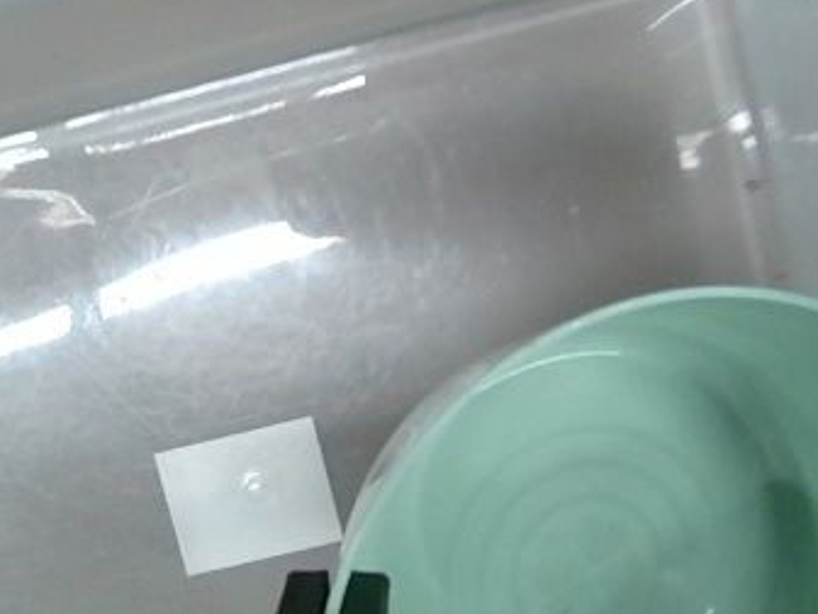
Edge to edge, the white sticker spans four centimetres.
